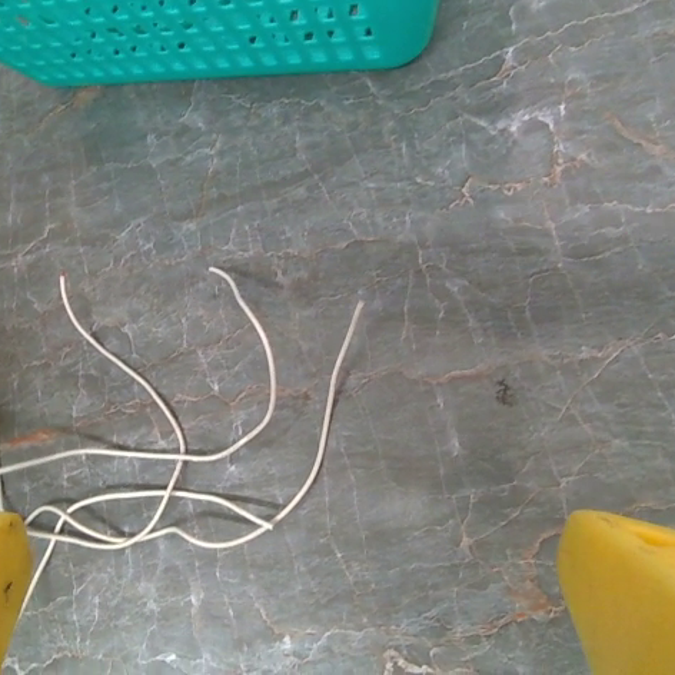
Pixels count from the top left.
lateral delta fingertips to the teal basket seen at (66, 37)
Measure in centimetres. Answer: left by 8.9 cm
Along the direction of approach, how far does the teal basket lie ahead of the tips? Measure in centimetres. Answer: approx. 17.8 cm
